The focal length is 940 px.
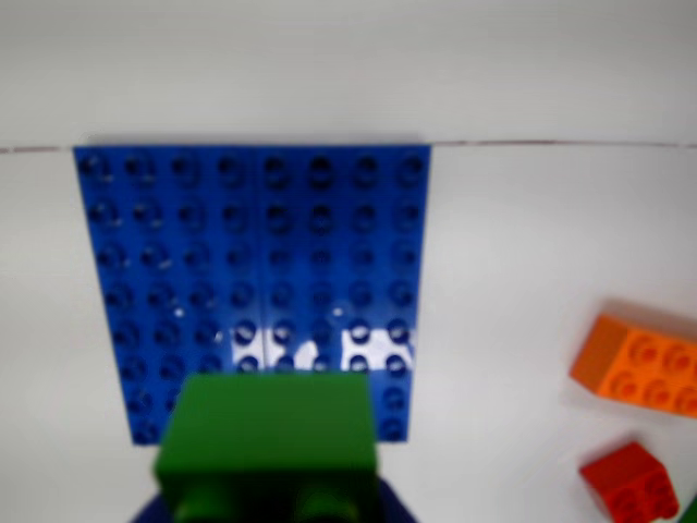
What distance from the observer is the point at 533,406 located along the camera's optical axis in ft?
1.203

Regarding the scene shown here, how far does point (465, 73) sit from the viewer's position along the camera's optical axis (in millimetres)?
321

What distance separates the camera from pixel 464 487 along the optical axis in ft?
1.237

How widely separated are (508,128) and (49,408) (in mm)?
198

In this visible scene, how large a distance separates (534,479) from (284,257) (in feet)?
0.462

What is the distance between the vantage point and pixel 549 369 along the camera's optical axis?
36.2cm

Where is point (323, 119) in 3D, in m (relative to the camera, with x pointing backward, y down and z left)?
(-0.322, -0.044, 0.009)

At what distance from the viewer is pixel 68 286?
0.341 m

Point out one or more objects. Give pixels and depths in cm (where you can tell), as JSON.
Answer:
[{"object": "plate", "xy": [256, 262], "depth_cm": 32.7}, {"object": "green block", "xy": [270, 440]}, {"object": "red brick", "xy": [630, 482]}, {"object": "orange brick", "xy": [644, 366]}]

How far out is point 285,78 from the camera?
318 mm

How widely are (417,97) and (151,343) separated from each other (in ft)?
0.422

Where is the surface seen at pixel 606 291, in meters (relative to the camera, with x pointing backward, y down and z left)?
(-0.352, 0.016, -0.095)

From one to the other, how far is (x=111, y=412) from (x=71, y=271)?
2.28 inches

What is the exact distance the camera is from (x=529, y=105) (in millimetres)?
326

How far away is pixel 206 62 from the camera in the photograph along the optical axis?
12.43 inches
